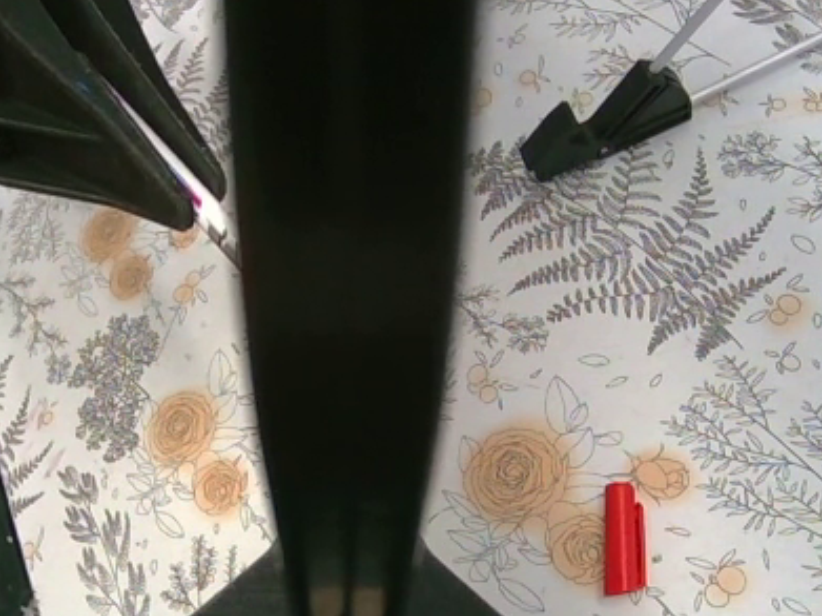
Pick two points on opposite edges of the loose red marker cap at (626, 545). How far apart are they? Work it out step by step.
Real size ≈ 4.2 cm
Endpoints: (626, 480), (626, 593)
Size in the image = 593 − 480 = 113 px
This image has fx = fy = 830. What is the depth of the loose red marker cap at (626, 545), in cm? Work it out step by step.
Distance = focal length × real size ÷ size in the image = 830 × 4.2 ÷ 113 = 30.8 cm
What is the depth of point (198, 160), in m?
0.27
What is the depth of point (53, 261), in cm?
49.7
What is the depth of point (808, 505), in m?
0.29
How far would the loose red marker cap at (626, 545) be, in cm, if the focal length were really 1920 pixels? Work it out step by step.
Distance = focal length × real size ÷ size in the image = 1920 × 4.2 ÷ 113 = 71.4 cm
